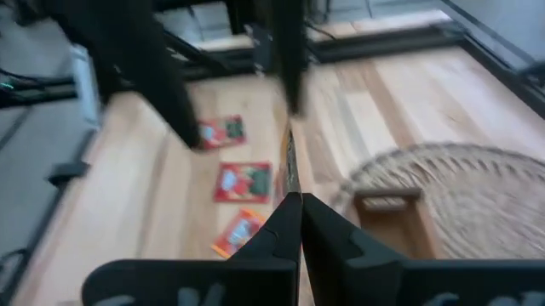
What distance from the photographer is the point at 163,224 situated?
35.5 centimetres

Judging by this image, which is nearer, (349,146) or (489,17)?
(349,146)

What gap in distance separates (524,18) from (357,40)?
2624 mm

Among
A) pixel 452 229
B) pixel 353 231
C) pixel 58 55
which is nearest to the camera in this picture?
pixel 353 231

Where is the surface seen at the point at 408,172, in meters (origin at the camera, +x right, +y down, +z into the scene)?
(0.180, 0.023, 0.367)

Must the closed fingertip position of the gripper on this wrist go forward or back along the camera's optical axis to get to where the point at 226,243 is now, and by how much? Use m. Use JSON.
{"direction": "forward", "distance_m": 0.217}

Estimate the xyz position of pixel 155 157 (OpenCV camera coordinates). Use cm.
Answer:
(-18.8, 0.4, 43.8)

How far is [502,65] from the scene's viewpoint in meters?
0.473

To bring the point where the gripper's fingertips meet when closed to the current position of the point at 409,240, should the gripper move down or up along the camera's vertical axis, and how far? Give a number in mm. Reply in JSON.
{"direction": "down", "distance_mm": 73}

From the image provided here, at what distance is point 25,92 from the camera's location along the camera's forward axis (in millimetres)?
582

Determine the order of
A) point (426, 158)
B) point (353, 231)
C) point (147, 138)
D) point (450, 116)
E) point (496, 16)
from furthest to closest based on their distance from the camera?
1. point (496, 16)
2. point (147, 138)
3. point (450, 116)
4. point (426, 158)
5. point (353, 231)

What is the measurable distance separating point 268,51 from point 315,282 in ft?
1.765

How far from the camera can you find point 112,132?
0.491 meters

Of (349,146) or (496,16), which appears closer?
(349,146)

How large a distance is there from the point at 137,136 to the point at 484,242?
51.3 centimetres

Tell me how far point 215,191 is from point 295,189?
0.912 feet

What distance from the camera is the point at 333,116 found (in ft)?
1.506

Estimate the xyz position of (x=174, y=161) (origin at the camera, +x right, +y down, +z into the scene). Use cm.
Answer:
(-15.4, 1.0, 42.8)

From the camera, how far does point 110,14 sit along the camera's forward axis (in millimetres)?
72

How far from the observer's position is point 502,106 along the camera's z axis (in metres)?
0.432

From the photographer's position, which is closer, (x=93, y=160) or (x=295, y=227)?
(x=295, y=227)

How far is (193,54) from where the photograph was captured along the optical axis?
540 millimetres

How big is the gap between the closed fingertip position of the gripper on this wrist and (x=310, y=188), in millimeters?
264

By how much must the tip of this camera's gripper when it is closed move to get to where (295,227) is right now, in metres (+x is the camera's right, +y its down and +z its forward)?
(-0.005, 0.001, -0.034)

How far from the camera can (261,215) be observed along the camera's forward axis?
1.140ft

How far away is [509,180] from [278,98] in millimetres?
356

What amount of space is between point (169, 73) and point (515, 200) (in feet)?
1.328
